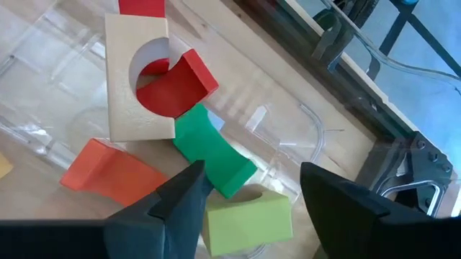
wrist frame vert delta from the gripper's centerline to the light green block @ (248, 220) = Down: 5.4 centimetres
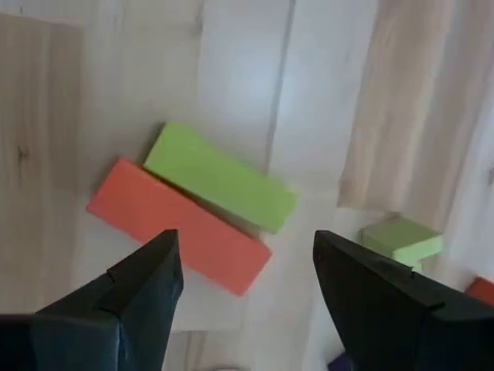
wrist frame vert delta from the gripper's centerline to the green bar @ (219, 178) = Up: 0.4 centimetres
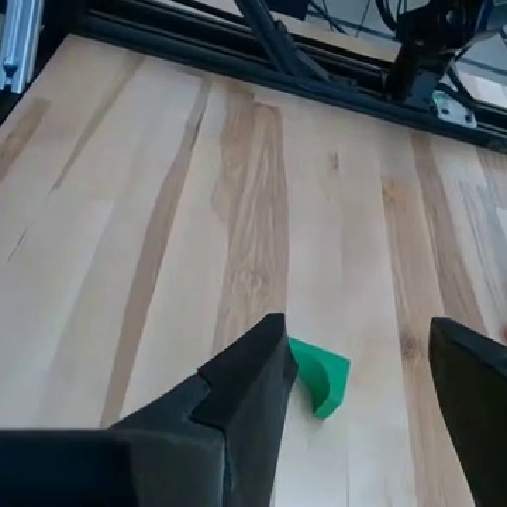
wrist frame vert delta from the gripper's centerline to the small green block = Down: 10.8 centimetres
